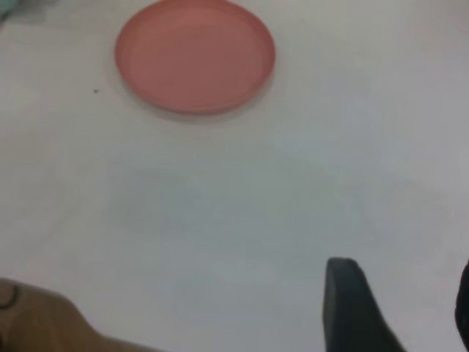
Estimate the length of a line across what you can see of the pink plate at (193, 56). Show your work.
Real span ≈ 20.4 cm
Edge pixels: (115, 56), (275, 56)
Apparent span = 275 - 115 = 160 px
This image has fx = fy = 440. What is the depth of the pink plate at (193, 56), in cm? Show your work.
Depth = focal length * real span / apparent span = 440 * 20.4 / 160 = 56.1 cm
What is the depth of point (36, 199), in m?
0.478
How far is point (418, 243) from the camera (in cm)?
46.3
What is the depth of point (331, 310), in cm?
10.8
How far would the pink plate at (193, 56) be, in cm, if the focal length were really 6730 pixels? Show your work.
Depth = focal length * real span / apparent span = 6730 * 20.4 / 160 = 858.1 cm
